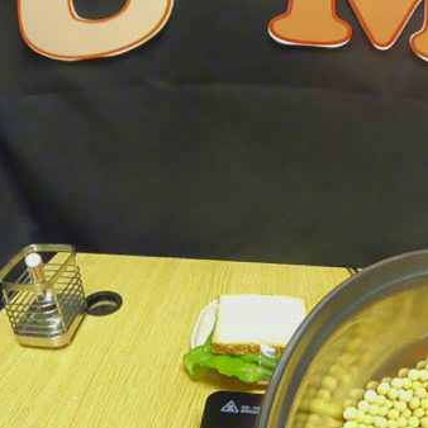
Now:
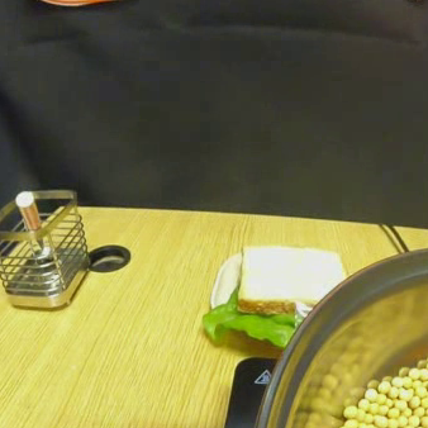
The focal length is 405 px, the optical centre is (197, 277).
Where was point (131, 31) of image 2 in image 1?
[121, 86]
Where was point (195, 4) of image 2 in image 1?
[179, 62]
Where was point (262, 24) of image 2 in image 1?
[241, 81]
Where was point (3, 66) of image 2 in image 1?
[3, 117]
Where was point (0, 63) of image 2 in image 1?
[1, 115]
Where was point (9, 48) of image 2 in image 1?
[9, 100]
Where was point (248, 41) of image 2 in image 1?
[229, 97]
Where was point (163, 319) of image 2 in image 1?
[154, 356]
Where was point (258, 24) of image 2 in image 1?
[238, 81]
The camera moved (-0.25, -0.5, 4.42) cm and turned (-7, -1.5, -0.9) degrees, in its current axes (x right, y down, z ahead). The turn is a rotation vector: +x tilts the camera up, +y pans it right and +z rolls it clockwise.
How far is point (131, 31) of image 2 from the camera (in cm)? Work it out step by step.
In image 1: (121, 86)
Lens distortion: too large to triangulate
Estimated depth ≈ 43.6 cm
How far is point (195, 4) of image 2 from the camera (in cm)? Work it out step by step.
In image 1: (179, 62)
Lens distortion: too large to triangulate
Estimated depth ≈ 40.0 cm
